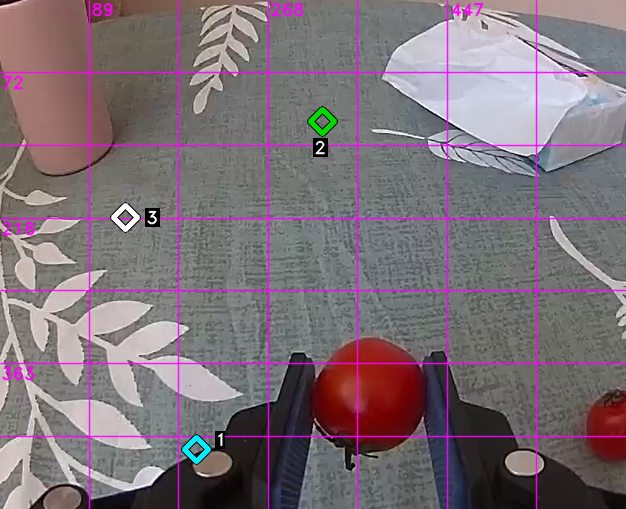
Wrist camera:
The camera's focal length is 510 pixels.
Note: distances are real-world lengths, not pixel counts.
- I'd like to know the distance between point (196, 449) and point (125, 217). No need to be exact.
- Looks like 15 cm.
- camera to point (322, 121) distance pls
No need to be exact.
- The depth is 34 cm.
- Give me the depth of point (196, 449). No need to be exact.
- The camera is 18 cm from point (196, 449).
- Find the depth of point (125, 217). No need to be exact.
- The depth is 28 cm.
